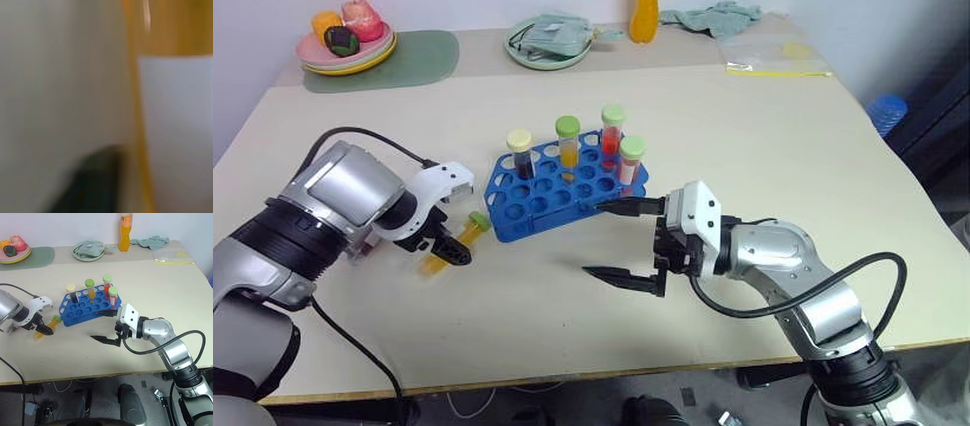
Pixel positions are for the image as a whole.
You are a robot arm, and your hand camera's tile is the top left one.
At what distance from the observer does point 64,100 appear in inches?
4.05

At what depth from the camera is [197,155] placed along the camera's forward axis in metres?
0.081

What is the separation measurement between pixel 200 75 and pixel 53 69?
0.128 ft

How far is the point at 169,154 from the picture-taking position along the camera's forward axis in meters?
0.083

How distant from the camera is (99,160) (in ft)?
0.309

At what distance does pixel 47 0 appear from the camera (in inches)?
3.82

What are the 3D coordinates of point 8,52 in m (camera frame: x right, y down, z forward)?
(-0.023, -0.013, 0.101)

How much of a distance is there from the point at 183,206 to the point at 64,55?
45 mm

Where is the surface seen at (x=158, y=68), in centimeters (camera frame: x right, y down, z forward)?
(1.0, -0.8, 8.1)

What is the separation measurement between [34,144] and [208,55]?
2.06 inches

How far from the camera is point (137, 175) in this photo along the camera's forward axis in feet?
0.362

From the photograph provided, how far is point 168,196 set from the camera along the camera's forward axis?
0.087 meters

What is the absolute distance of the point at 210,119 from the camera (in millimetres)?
79

